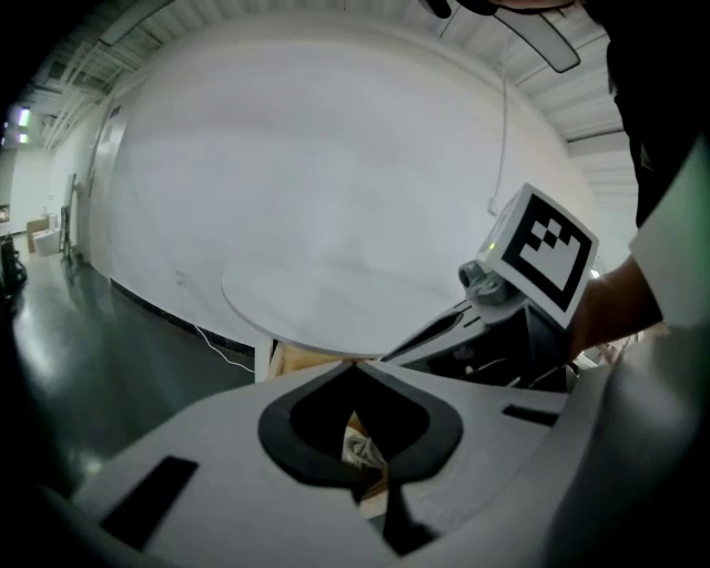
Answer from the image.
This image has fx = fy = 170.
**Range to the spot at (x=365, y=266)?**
0.857 meters

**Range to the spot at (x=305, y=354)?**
0.404 meters

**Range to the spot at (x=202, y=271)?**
0.786 meters

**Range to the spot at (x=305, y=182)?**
0.726 meters

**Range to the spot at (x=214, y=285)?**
0.811 meters

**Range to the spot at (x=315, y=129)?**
0.654 meters

